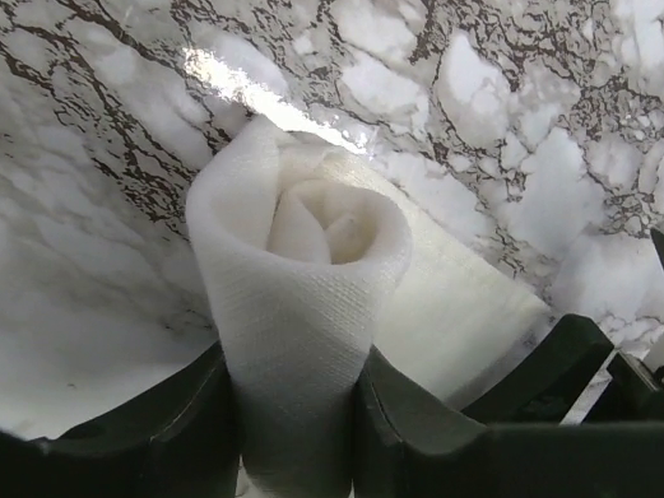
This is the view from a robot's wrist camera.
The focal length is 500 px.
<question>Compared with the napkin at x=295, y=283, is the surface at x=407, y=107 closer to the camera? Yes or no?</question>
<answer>No</answer>
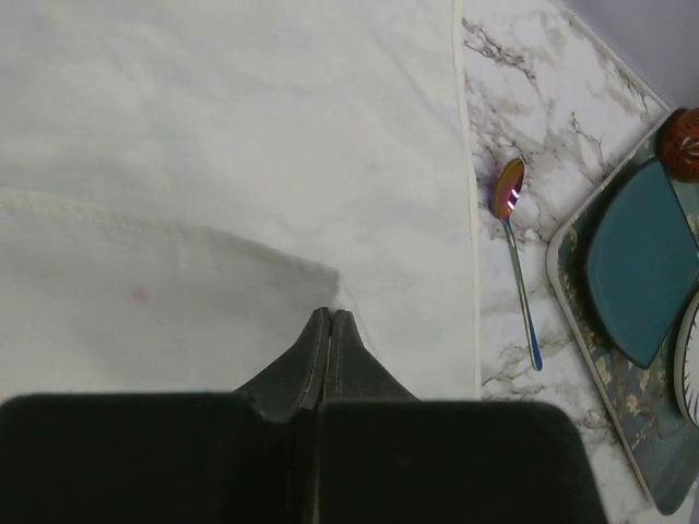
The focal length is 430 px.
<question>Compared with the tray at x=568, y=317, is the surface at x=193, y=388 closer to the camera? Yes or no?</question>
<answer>Yes</answer>
